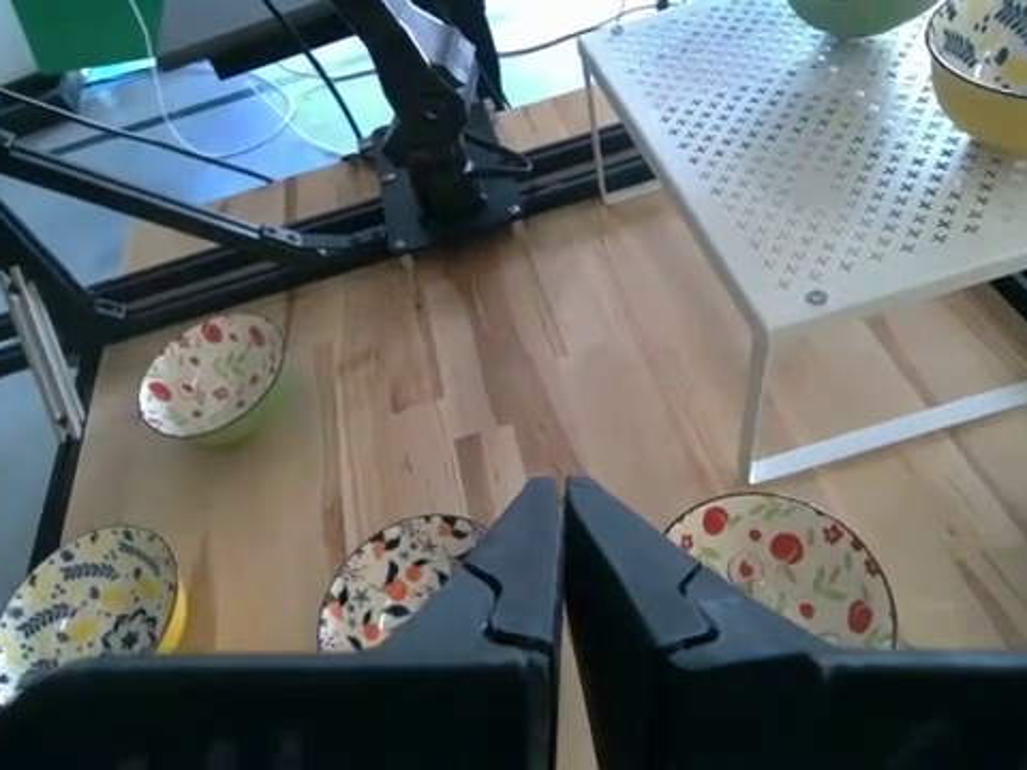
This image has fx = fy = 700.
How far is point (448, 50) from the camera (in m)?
0.541
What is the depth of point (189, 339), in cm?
56.9
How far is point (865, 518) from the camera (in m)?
0.419
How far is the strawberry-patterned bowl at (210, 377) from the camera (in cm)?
56.2
